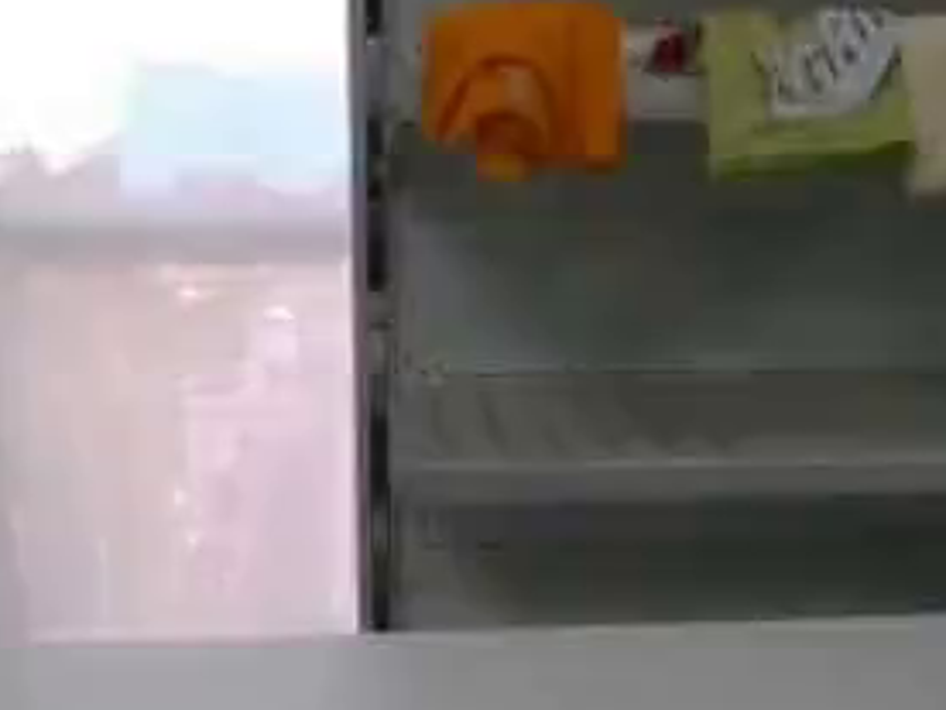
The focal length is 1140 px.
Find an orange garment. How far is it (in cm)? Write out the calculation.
Location: (526, 84)
Opposite edges: (423, 89), (622, 89)
Span in pixels = 622 − 423 = 199 px
Physical span ≈ 18.2 cm
Depth = focal length × physical span ÷ span in pixels = 1140 × 18.2 ÷ 199 = 104.3 cm
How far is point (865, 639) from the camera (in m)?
0.594
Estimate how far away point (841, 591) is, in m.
1.576
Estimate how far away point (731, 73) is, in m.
1.040
